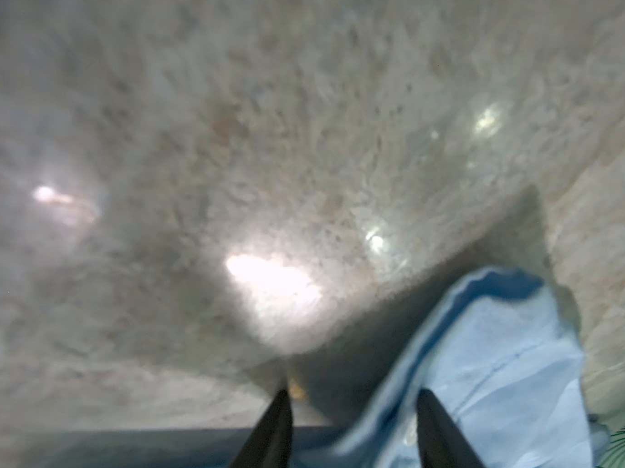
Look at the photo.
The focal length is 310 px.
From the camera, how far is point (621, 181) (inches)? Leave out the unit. 2.9
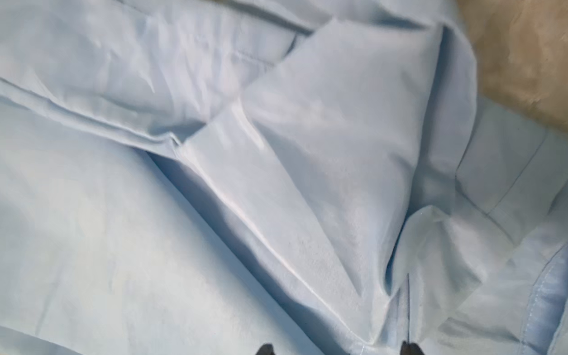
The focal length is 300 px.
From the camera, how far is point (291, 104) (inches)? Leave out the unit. 6.1
